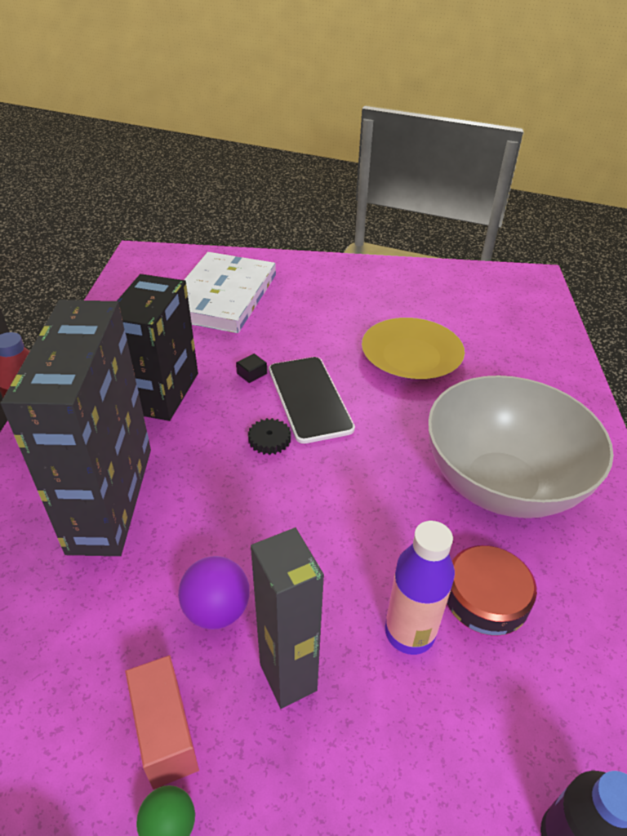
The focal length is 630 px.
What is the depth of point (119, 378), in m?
0.642
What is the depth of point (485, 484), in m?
0.743
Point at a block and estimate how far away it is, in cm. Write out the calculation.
Position in the image: (251, 367)
Endpoints: (238, 374), (265, 361)
Apparent size = √((265 − 238)² + (374 − 361)²) = 30 px
True size ≈ 4.1 cm
Distance from the camera = focal length × true size / apparent size = 630 × 4.1 / 30 = 86.1 cm
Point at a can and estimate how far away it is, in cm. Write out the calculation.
Position in the image: (491, 590)
Endpoints: (486, 634), (498, 548)
Apparent size = √((498 − 486)² + (634 − 548)²) = 87 px
True size ≈ 8.6 cm
Distance from the camera = focal length × true size / apparent size = 630 × 8.6 / 87 = 62.3 cm
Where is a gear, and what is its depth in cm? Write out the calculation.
Position in the image: (269, 436)
Endpoints: (248, 436), (291, 436)
Apparent size = 291 − 248 = 43 px
True size ≈ 5.2 cm
Distance from the camera = focal length × true size / apparent size = 630 × 5.2 / 43 = 76.2 cm
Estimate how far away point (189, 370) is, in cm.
85.3
